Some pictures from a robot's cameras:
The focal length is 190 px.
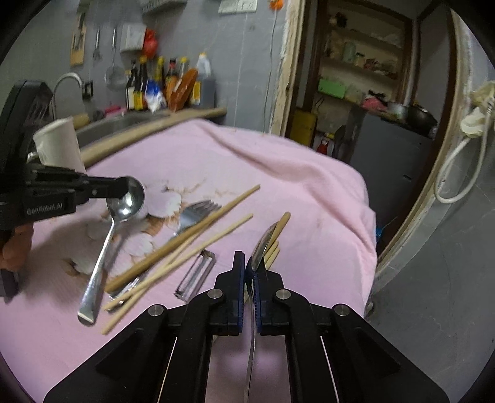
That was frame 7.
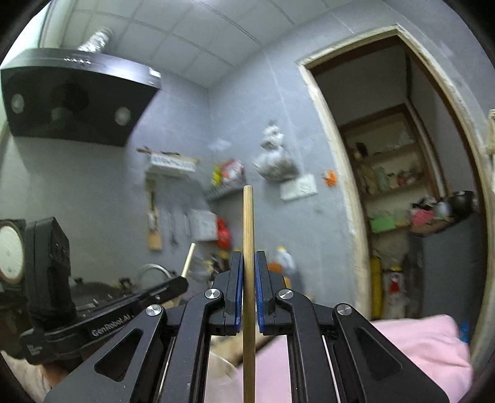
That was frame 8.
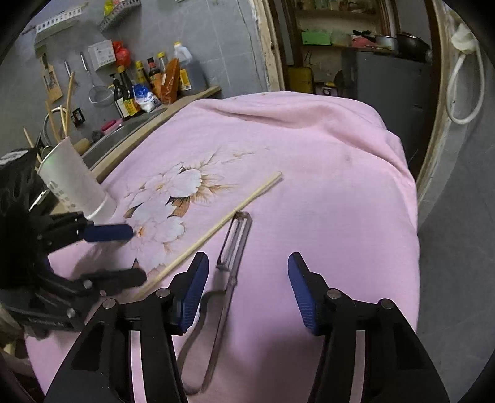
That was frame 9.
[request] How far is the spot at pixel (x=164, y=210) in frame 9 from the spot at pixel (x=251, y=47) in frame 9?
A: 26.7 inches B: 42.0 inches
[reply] A: 26.7 inches
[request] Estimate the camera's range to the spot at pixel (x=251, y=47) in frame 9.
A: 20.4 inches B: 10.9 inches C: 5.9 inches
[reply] A: 20.4 inches
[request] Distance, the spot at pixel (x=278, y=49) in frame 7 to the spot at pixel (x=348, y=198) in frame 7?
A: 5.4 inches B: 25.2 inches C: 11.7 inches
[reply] B: 25.2 inches
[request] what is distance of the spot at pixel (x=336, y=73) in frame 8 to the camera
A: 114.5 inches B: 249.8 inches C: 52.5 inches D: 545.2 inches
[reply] C: 52.5 inches
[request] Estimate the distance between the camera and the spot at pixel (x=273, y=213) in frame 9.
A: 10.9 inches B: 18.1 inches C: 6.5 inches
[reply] C: 6.5 inches
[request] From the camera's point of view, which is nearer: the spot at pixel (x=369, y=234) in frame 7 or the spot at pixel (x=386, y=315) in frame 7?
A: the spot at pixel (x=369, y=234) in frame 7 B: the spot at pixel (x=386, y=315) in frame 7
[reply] A: the spot at pixel (x=369, y=234) in frame 7
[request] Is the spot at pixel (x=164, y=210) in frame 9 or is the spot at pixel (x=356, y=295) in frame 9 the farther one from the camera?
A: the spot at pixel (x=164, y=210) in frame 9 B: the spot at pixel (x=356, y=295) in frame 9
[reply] A: the spot at pixel (x=164, y=210) in frame 9
